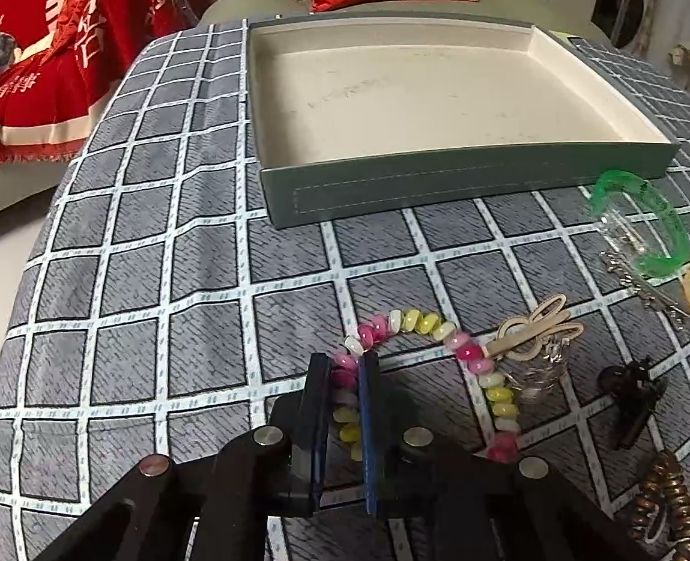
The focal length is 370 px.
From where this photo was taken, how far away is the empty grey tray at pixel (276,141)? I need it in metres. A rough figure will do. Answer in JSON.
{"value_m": 0.20}

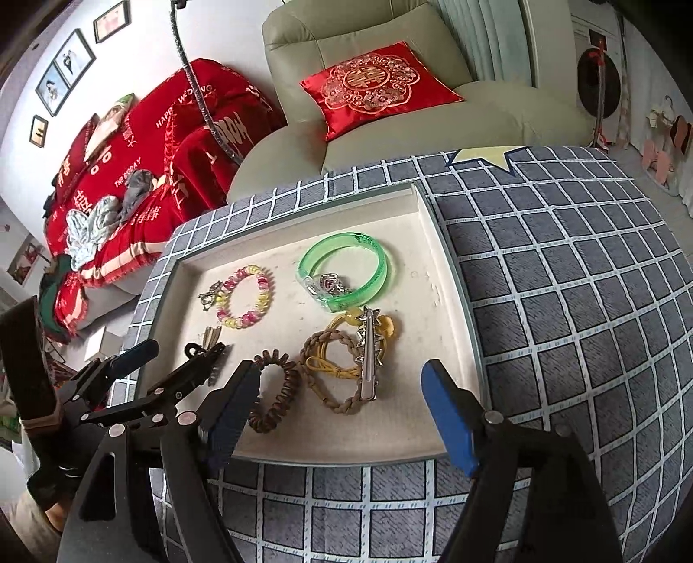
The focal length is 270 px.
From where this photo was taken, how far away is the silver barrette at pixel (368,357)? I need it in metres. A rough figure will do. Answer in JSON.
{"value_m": 0.16}

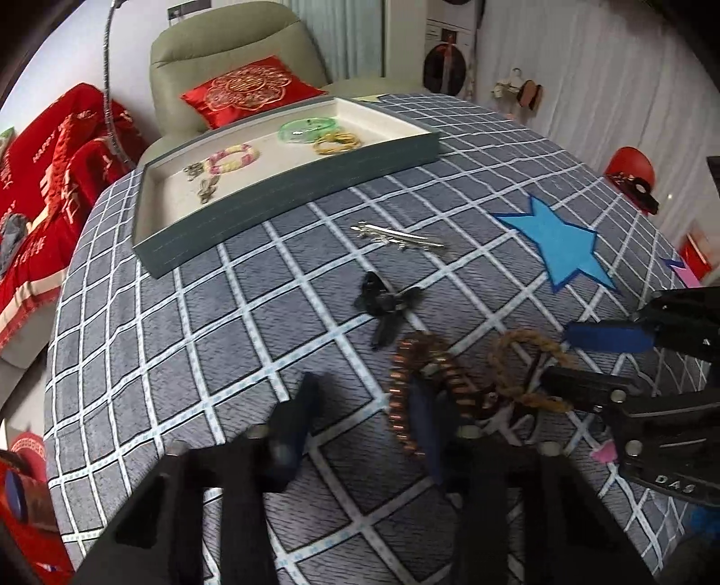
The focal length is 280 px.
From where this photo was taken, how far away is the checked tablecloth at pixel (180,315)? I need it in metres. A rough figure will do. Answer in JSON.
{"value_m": 0.15}

